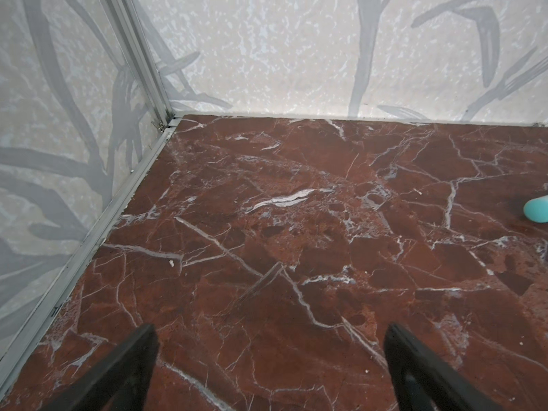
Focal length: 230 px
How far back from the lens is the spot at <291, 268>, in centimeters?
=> about 25.5cm
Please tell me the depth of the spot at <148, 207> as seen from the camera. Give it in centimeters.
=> about 31.5cm
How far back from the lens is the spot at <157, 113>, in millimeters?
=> about 471mm
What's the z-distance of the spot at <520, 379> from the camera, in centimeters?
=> about 19.1cm
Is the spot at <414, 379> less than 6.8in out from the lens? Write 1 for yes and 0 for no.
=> 1
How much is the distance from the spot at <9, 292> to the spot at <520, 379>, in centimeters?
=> about 51.1cm
